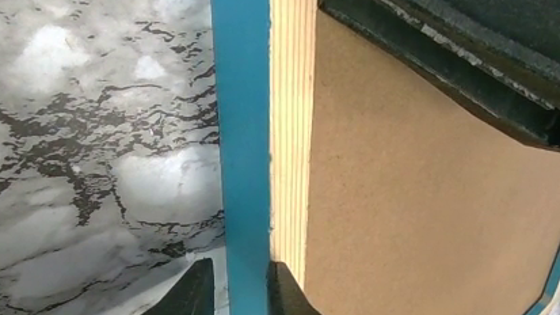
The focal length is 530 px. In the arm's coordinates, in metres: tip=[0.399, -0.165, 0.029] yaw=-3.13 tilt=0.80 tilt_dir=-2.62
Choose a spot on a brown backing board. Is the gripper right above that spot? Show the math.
Brown backing board: pixel (438, 219)
Where the gripper would land: (207, 251)
Offset right in the image ~ 0.120 m
Offset up in the image ~ -0.032 m (as if seen from straight overhead; perspective puts the point's pixel above the landing spot)
Image right, in the arm's axes = (cos(yaw), sin(yaw)) = (cos(-3.13), sin(-3.13)) = (-1.000, -0.012)
Image up, in the arm's axes = (-sin(yaw), cos(yaw)) = (0.012, -1.000)
Move = offset right * image right + offset up * image up = 0.120 * (-1.000, -0.012) + (-0.032) * (0.012, -1.000) = (-0.120, 0.031) m
Goal = tip + move = (0.399, -0.165) + (-0.120, 0.031) = (0.279, -0.134) m
Length of the move = sqrt((-0.120)**2 + 0.031**2) = 0.124 m
Lined up (within 0.02 m)? 0.124 >= 0.02, so no
